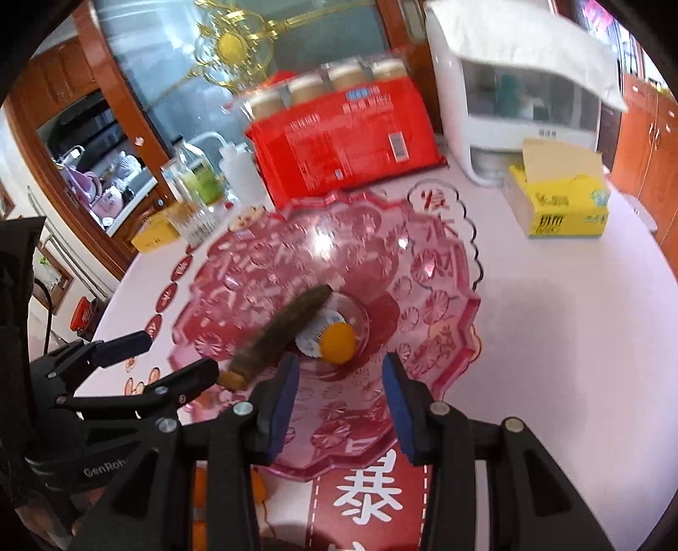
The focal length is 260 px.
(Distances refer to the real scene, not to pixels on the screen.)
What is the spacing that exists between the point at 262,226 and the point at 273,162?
0.13m

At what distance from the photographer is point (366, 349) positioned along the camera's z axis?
9.08 inches

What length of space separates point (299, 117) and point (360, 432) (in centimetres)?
37.9

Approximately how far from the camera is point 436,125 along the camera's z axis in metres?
0.41

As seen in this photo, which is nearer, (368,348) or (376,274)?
(368,348)

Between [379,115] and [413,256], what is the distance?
23.9 cm

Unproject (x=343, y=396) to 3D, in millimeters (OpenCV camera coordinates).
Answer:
(3, 90, 210)

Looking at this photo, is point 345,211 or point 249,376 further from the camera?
point 345,211

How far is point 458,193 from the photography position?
329mm

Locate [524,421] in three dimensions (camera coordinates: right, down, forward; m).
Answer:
(0.149, 0.105, 0.151)

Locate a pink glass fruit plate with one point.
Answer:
(432, 271)

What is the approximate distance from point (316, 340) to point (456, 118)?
0.34m

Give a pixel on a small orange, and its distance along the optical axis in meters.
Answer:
(336, 342), 0.211 meters

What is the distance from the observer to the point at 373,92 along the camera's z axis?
29.0cm

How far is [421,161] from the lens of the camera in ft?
1.16

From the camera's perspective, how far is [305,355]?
245 mm

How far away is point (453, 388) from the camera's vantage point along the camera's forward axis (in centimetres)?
19.0

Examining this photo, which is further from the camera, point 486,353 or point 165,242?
point 165,242

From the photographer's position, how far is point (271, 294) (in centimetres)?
30.2
